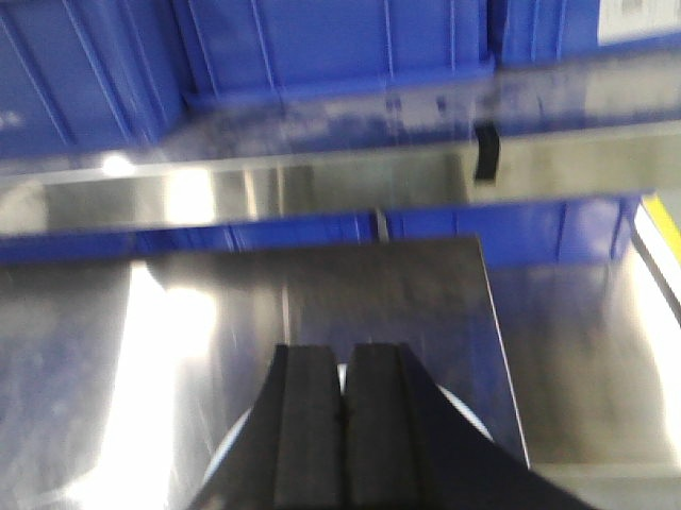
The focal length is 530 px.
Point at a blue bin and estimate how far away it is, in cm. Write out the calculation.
Position in the image: (256, 50)
Endpoints: (188, 53), (486, 31)
Span in pixels = sqrt((486 - 188)^2 + (53 - 31)^2) = 299 px
Physical span ≈ 31.6 cm
Distance = focal length * physical span / span in pixels = 530 * 31.6 / 299 = 56.0 cm
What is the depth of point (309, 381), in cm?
10.0
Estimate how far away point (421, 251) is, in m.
0.495
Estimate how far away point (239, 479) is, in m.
0.075
